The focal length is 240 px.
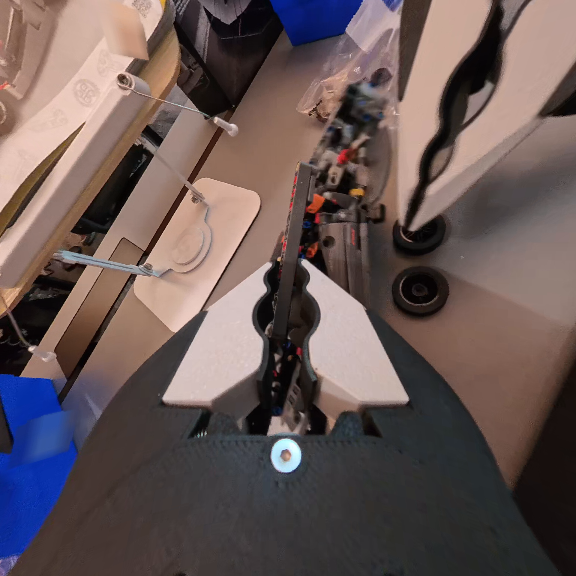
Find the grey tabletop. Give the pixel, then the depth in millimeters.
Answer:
(486,389), 179 millimeters

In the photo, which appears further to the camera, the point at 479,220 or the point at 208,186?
the point at 208,186

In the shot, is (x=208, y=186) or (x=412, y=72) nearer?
(x=412, y=72)

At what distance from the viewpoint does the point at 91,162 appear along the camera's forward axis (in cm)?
20.2

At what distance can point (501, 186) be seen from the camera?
21.3 cm

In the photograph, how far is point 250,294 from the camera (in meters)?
0.104

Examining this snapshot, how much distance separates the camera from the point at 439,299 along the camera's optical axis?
195mm

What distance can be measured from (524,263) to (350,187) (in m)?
0.154

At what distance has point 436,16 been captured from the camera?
10.6cm

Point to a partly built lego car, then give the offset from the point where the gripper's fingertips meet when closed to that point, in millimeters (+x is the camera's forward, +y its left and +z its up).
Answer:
[339,199], offset (4, -33, 41)

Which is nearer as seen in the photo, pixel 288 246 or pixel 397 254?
pixel 288 246

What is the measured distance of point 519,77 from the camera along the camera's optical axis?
3.76 inches

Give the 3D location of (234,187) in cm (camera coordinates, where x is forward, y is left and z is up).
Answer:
(36.6, 8.1, 15.2)

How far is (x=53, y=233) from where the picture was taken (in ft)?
0.703

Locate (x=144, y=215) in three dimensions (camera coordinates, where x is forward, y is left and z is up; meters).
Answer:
(0.462, 0.275, 0.139)

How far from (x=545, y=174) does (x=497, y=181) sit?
3.1 centimetres

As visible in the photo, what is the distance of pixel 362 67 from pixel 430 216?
267 millimetres

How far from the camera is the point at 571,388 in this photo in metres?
0.155

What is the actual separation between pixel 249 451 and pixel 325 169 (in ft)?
0.547
